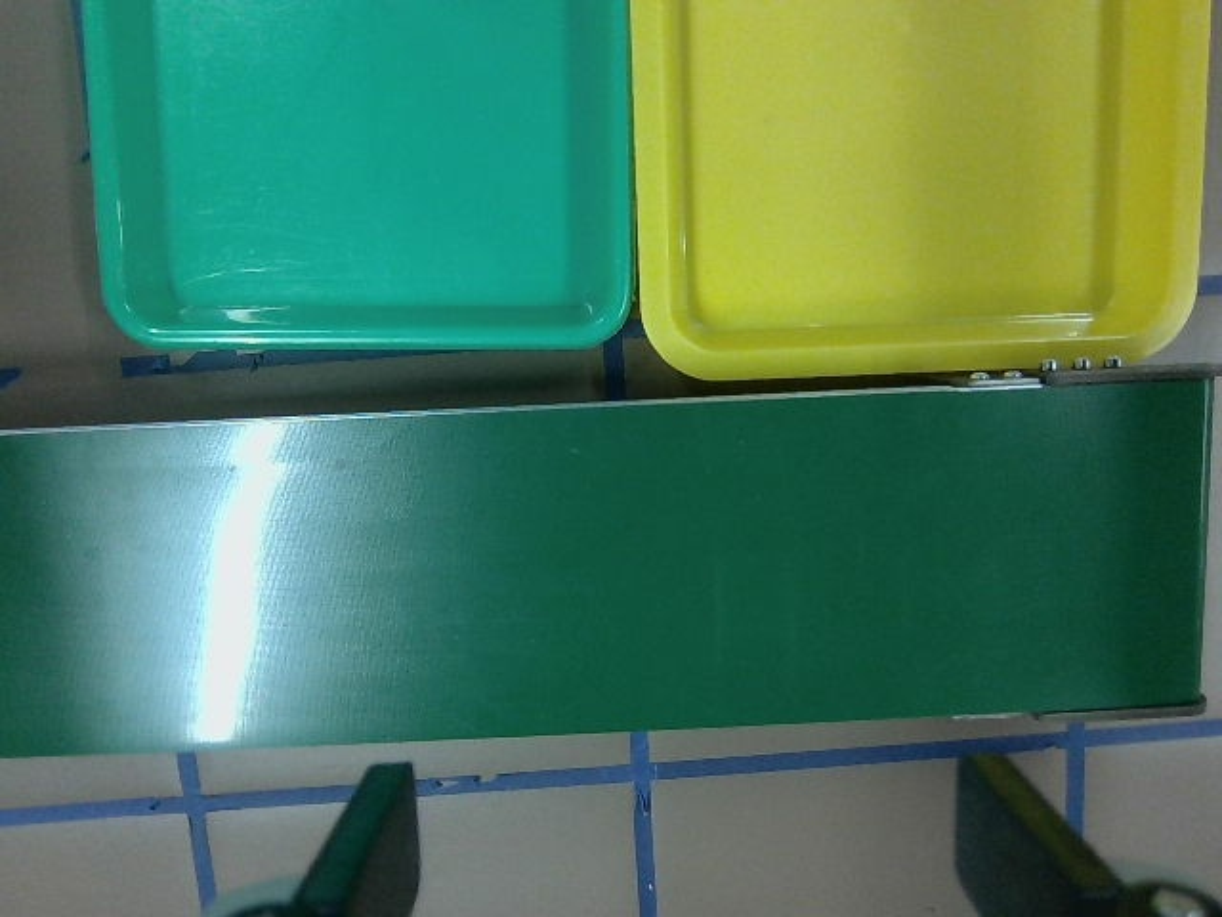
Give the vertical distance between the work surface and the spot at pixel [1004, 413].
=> 6.8 cm
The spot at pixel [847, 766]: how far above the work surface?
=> 0.0 cm
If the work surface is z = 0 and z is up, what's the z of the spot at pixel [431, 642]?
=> 6.8 cm
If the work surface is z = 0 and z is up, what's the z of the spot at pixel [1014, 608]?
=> 6.9 cm
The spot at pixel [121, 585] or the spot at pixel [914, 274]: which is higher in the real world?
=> The spot at pixel [121, 585]
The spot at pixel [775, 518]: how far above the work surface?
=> 6.9 cm
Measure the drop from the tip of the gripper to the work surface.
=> 30.3 cm
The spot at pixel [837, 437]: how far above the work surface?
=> 6.8 cm
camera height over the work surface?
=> 45.3 cm
